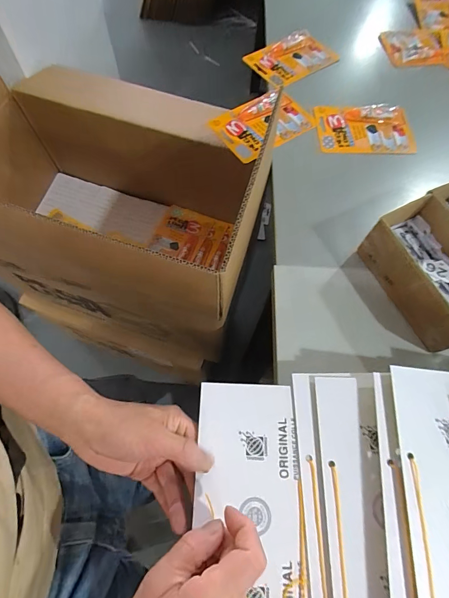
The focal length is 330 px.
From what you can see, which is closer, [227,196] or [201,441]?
[201,441]

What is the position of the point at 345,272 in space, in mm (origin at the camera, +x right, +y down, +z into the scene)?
(158, -36, 435)

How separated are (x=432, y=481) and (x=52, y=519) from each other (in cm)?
34.8

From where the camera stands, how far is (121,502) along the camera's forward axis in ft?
1.34

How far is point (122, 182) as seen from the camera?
708 mm

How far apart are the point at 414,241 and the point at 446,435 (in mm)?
243

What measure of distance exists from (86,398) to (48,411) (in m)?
0.04

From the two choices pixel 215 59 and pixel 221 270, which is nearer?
pixel 221 270

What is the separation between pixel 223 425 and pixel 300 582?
0.13 m

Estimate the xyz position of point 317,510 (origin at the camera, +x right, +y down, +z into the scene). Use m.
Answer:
(0.081, 0.184, 0.298)

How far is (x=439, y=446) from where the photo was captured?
11.76 inches

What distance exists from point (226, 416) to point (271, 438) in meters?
0.05

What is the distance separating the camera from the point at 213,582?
0.710ft

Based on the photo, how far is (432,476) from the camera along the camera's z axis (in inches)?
11.40

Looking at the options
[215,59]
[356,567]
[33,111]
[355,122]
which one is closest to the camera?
[356,567]

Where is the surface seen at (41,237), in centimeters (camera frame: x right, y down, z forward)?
(-21.2, -7.2, 38.0)

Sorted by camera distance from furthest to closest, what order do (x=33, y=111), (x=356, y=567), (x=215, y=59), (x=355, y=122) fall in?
(x=215, y=59) > (x=33, y=111) > (x=355, y=122) > (x=356, y=567)

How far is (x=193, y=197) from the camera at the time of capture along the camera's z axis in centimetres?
69.8

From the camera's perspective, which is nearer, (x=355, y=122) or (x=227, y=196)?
(x=355, y=122)

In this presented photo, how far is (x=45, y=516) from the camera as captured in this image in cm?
32.3

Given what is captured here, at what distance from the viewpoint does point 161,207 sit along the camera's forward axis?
0.73m

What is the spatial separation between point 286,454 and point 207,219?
52.4 centimetres

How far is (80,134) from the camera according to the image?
0.60 meters
